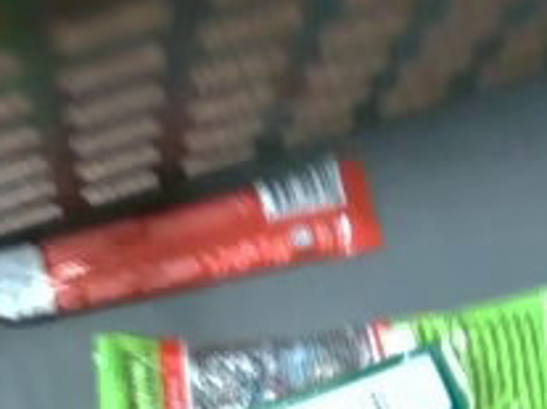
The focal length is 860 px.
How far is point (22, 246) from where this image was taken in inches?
11.95

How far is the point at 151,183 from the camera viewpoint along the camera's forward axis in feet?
0.965

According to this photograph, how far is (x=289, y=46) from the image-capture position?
0.235 m

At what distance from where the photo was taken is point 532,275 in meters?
0.343

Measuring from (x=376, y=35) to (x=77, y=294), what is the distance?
0.136 metres

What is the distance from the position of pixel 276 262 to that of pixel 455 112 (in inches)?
3.31

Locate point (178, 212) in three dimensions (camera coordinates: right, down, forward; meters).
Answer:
(-0.035, 0.003, 0.316)

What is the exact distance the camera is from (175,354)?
0.312 meters

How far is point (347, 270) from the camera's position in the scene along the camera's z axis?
33.2 centimetres

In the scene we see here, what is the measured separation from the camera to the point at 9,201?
0.869 feet

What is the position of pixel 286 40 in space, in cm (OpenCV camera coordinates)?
(0.2, -4.1, 23.1)

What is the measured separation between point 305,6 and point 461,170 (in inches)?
5.66

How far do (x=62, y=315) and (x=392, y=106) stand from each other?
13.6cm

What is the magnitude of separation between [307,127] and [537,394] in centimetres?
12.9

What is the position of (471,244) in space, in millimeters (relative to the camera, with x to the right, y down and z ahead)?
(70, 16, 342)

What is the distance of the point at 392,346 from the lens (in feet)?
1.078

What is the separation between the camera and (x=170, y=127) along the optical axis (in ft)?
0.841
